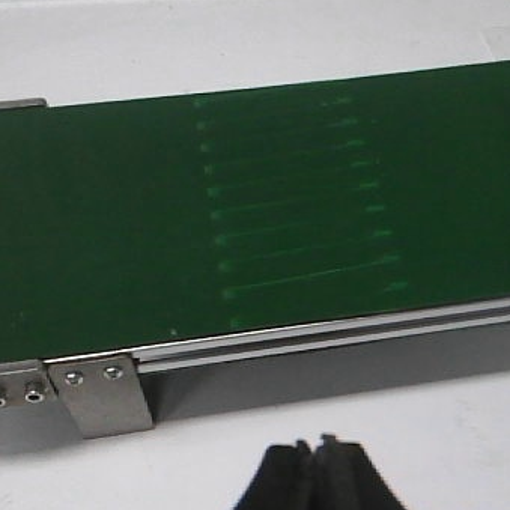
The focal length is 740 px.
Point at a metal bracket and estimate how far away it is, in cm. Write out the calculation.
Pixel: (98, 390)
Edge pixels: (63, 401), (140, 388)
Size in pixels = √((140 − 63)² + (401 − 388)²) = 78 px
Actual size ≈ 3.4 cm
Depth = focal length × actual size / size in pixels = 740 × 3.4 / 78 = 32.3 cm
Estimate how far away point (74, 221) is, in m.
0.336
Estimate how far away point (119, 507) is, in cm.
33.8
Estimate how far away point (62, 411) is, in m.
0.362
